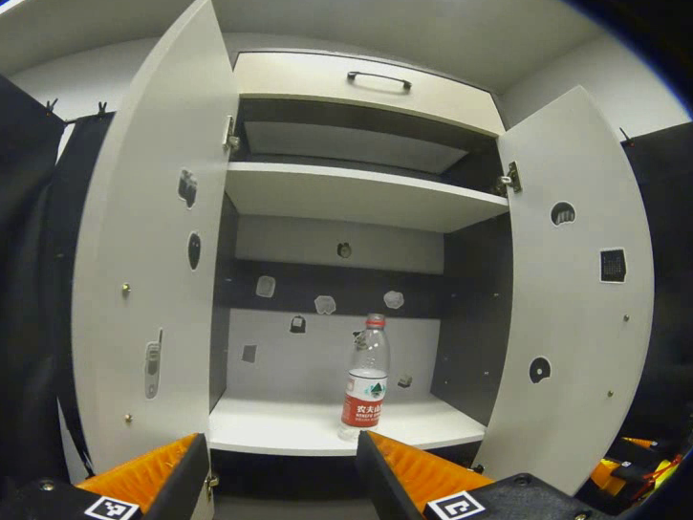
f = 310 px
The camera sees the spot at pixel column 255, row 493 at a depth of 39 cm.
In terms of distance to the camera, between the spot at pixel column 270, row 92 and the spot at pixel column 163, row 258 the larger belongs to the spot at pixel column 270, row 92.
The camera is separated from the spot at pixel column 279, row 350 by 62 cm.
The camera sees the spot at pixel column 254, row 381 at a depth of 60 cm.
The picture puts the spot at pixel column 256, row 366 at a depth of 60 cm.
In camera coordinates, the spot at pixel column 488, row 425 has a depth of 41 cm.
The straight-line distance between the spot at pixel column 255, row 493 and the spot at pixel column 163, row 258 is 52 cm.
